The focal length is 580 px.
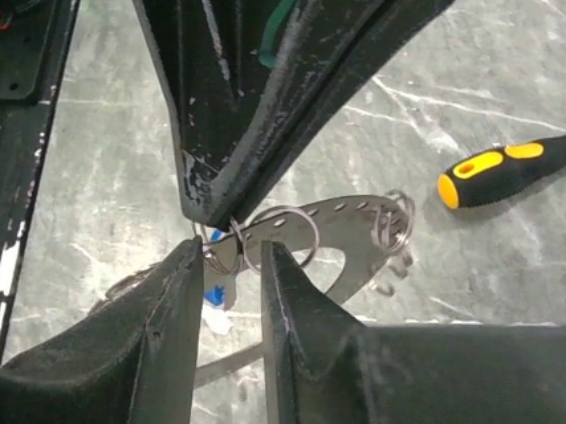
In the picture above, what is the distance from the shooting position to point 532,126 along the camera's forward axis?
365 mm

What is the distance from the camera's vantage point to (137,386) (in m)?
0.071

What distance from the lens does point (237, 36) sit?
120 mm

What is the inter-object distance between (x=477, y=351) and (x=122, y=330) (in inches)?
2.55

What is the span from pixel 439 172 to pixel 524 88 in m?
0.083

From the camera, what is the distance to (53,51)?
0.408m

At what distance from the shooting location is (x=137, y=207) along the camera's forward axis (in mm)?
364

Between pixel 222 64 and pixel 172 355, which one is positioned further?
pixel 222 64

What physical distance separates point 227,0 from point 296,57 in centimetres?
2.6

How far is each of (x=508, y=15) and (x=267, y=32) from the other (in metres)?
0.336

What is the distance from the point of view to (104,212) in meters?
0.364

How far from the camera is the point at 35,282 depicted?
1.152ft

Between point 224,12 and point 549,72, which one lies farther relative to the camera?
point 549,72

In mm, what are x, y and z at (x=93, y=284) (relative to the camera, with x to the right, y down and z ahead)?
(-116, 44, 348)

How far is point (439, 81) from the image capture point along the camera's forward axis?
0.380 metres

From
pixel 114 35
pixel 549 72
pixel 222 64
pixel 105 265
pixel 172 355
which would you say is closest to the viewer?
pixel 172 355

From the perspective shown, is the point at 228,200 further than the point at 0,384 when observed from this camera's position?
Yes

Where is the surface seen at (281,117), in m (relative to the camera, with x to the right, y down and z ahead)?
(0.000, -0.020, 0.118)

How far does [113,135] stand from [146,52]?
69mm

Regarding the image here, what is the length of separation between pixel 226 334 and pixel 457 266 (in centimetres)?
13.9

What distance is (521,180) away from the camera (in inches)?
13.03

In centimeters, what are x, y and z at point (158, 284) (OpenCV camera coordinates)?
(-2.4, 1.4, 11.0)

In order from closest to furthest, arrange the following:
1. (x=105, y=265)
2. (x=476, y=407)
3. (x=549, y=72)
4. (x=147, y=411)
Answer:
(x=476, y=407), (x=147, y=411), (x=105, y=265), (x=549, y=72)
